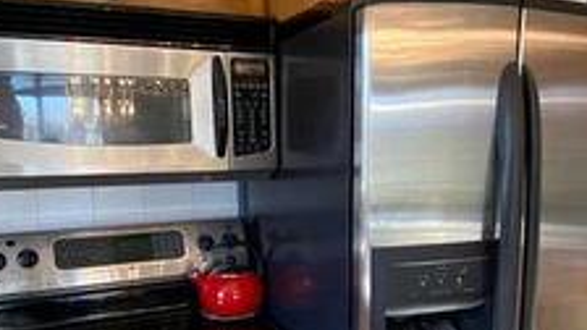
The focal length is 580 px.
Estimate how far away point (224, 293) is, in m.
1.694
